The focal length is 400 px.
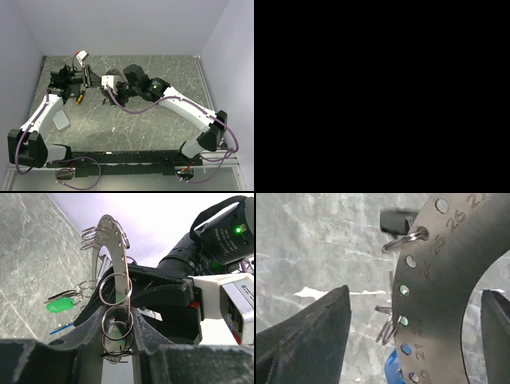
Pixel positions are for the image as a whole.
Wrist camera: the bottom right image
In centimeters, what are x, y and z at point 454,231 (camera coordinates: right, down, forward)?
(2.1, -1.7, 11.4)

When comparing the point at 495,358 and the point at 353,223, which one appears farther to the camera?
the point at 353,223

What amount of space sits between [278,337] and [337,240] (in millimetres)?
309

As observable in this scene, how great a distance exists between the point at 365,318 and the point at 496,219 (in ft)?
1.01

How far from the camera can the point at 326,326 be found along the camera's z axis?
0.397ft

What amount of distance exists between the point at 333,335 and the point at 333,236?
0.929ft

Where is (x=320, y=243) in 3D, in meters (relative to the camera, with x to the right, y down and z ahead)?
(-0.061, -0.046, 0.403)

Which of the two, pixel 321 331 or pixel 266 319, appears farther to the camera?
pixel 266 319

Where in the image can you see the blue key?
(392, 369)

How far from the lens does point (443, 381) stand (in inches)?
5.35

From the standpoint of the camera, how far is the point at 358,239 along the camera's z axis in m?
0.41

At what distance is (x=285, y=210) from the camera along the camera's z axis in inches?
15.75

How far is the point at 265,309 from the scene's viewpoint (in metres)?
0.40

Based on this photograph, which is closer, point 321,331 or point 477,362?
point 321,331

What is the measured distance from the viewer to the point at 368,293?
40.6 centimetres

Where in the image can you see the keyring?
(476,233)

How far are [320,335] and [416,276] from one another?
34mm

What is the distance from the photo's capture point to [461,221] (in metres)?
0.11

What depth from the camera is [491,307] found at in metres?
0.12
